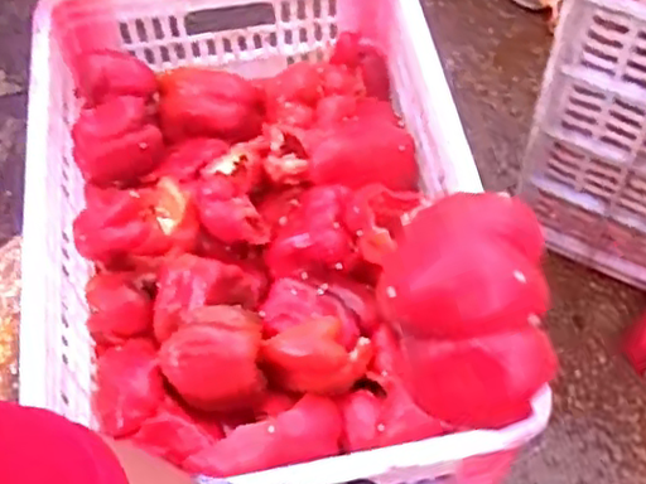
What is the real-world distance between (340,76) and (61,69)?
274 millimetres

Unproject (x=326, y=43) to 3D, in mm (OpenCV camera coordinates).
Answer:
(4, -222, 897)

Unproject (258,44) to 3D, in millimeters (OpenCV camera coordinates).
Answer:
(-71, -216, 882)

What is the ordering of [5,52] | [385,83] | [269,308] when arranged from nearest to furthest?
[269,308] < [385,83] < [5,52]

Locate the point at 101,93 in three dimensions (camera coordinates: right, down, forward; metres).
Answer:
(-0.217, -0.145, 0.798)

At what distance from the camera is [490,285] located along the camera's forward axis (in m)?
0.326

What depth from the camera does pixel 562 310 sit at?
896 millimetres

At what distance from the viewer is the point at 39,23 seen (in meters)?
0.769

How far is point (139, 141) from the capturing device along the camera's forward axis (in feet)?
2.457

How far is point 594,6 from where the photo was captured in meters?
0.648

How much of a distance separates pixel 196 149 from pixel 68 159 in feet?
0.392

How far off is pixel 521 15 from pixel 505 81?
0.322 ft

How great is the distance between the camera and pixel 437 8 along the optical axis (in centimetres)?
119.3

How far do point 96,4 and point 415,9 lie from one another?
32.4 centimetres

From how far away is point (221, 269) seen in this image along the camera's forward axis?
668mm

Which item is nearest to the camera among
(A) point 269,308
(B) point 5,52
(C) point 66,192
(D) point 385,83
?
(A) point 269,308

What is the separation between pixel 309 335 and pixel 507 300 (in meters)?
0.326

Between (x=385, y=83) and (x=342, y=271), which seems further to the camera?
(x=385, y=83)

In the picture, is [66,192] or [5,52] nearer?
[66,192]

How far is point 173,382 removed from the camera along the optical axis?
62.8cm

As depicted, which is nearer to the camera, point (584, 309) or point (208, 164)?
point (208, 164)

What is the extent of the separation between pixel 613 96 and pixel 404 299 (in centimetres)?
46.5

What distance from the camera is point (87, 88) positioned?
0.801m
